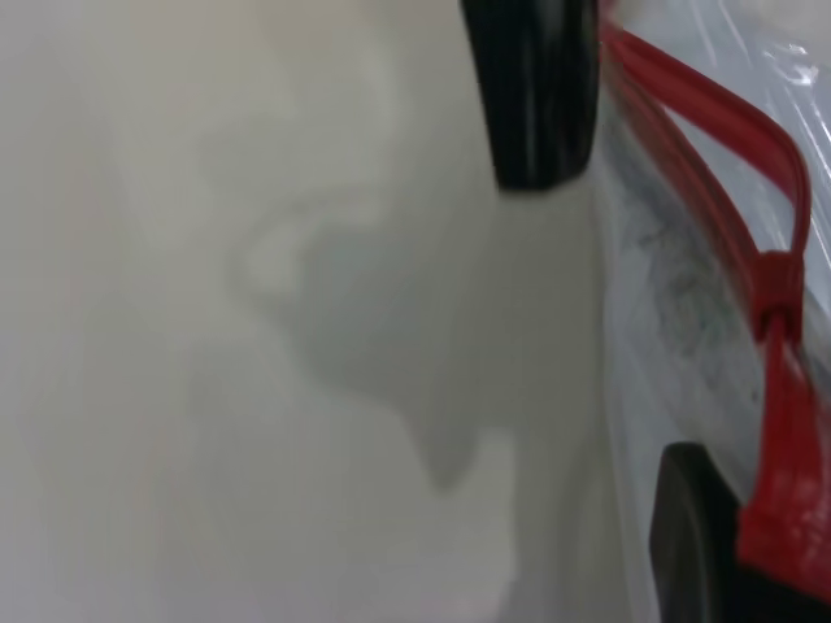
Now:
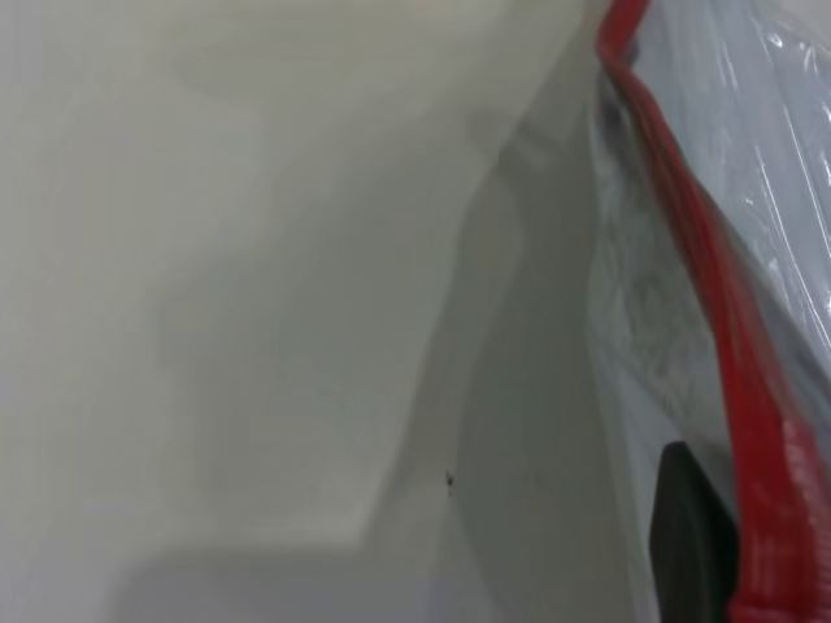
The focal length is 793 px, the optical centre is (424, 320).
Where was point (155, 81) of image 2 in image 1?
[110, 586]
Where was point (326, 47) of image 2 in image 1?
[265, 467]
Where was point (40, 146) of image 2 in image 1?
out of view
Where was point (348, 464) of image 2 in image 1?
out of view
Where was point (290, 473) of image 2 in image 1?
out of view
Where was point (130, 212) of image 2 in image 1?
out of view
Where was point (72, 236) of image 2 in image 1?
out of view
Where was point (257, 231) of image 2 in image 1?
out of view
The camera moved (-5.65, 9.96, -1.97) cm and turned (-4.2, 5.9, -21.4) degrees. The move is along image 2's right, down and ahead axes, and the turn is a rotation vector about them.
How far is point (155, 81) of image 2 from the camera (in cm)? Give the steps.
Same point in image 1: (110, 586)
Lens distortion: small
Corrected for the turn = (110, 586) rotated by (4.2, -5.9, 21.4) degrees = (-50, 384)
Disparity in y = 384 - 81 = 303 px
Pixels from centre = 384 - 320 = 64 px
Depth = (focal length * move down - pixels from centre * move ahead) / disparity = (793 * 9.96 - 64 * (-1.97)) / 303 = (7898.28 - (-126.08)) / 303 = 8024.36 / 303 = 26.5 cm
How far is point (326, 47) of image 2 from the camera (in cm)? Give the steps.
Same point in image 1: (265, 467)
Lens distortion: small
Corrected for the turn = (265, 467) rotated by (4.2, -5.9, 21.4) degrees = (148, 328)
Disparity in y = 328 - 47 = 281 px
Pixels from centre = 328 - 320 = 8 px
Depth = (focal length * move down - pixels from centre * move ahead) / disparity = (793 * 9.96 - 8 * (-1.97)) / 281 = (7898.28 - (-15.76)) / 281 = 7914.04 / 281 = 28.2 cm
